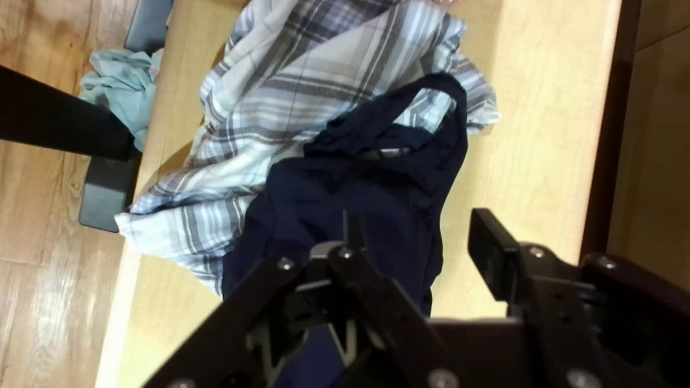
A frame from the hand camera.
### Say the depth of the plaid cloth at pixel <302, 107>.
31.8 cm

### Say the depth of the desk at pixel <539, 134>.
44.7 cm

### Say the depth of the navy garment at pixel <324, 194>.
30.3 cm

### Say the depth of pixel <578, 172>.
44.9 cm

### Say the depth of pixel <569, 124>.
44.9 cm

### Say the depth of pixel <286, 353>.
11.5 cm

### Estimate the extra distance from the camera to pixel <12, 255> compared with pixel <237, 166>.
48.3 cm

